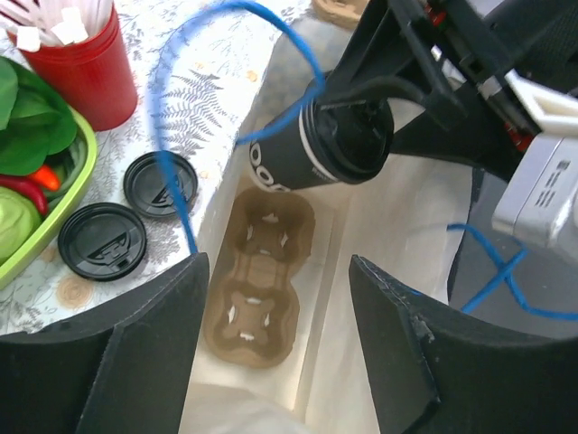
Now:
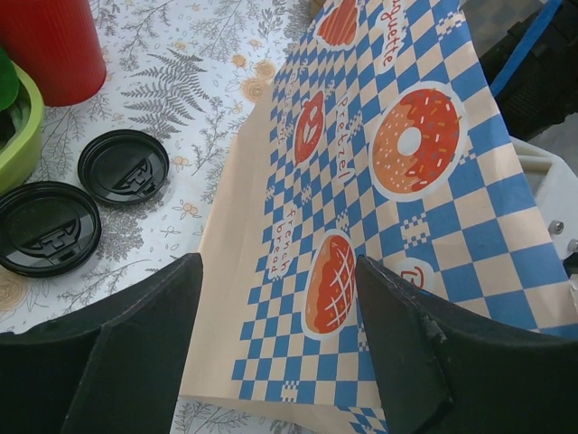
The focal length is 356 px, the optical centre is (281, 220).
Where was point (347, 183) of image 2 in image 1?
moved
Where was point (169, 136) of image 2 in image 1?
[195, 152]
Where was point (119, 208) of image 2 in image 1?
[158, 219]
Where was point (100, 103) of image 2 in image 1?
[135, 126]
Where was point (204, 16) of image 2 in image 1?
[219, 34]
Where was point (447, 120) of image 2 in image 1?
moved
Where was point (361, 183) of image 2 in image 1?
moved
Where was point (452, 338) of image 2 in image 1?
on the gripper
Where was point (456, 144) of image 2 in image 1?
moved
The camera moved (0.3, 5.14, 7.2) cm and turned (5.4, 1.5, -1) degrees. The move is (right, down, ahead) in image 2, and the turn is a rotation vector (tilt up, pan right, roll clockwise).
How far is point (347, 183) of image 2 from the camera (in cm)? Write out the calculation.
In image 1: it moved, so can't triangulate
Depth ≈ 18.6 cm
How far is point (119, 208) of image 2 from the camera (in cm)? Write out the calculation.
In image 1: (158, 219)
Lens distortion: small
Without the rotation = (158, 219) rotated by (-5.4, -1.5, 1) degrees = (147, 251)
Parallax in y = 251 - 208 = 43 px
Pixels from centre = 251 - 220 = 31 px
Depth = (focal length * move down - pixels from centre * move ahead) / parallax = (356 * 5.14 - 31 * 7.2) / 43 = (1829.84 - 223.2) / 43 = 1606.64 / 43 = 37.4 cm
